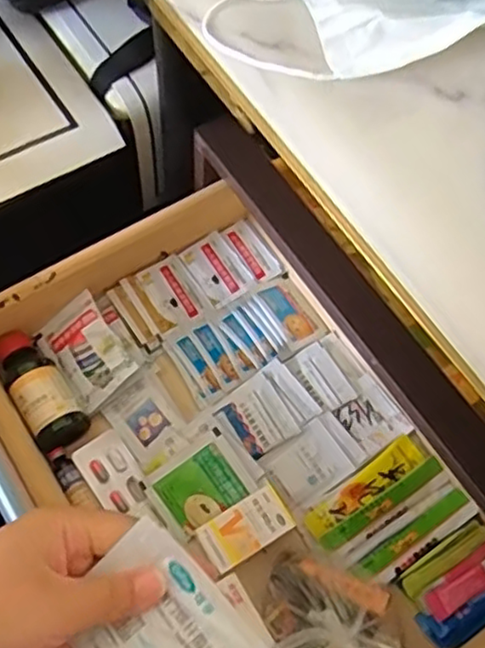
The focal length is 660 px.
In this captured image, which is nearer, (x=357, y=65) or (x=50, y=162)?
(x=357, y=65)

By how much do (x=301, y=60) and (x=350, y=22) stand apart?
3.3 cm

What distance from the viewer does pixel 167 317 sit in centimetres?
56.7

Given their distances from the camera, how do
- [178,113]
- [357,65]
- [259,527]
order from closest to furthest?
1. [357,65]
2. [259,527]
3. [178,113]

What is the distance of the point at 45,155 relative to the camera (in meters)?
0.530

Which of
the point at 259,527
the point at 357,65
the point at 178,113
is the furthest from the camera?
the point at 178,113

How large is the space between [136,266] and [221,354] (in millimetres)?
106

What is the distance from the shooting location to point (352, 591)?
457 mm

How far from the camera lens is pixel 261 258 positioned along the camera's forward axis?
0.592 m

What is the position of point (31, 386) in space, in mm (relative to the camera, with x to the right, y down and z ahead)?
(-163, 48, 506)

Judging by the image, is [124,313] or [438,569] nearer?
[438,569]

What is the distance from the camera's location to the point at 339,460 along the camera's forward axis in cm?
51.4

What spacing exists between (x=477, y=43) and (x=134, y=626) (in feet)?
1.206

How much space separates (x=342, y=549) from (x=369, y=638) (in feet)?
0.218

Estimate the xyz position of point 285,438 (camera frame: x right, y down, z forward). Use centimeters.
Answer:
(3.4, 9.2, 52.2)

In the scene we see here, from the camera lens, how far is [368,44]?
1.255 feet

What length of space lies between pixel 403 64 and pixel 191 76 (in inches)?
6.92

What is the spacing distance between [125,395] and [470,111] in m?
0.329

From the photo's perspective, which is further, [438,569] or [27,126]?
[27,126]

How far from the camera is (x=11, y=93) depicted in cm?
53.7

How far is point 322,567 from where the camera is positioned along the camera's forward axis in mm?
469

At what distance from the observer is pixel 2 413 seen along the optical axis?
1.617 feet

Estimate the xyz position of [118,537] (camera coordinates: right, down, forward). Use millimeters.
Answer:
(-57, 98, 297)
